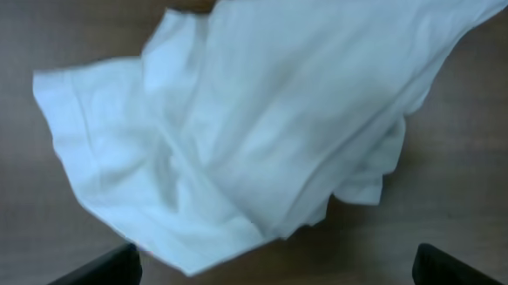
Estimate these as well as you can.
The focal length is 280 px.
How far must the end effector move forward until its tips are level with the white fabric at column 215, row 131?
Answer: 141 millimetres
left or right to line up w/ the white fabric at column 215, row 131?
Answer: left
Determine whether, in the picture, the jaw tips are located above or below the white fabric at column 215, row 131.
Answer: below
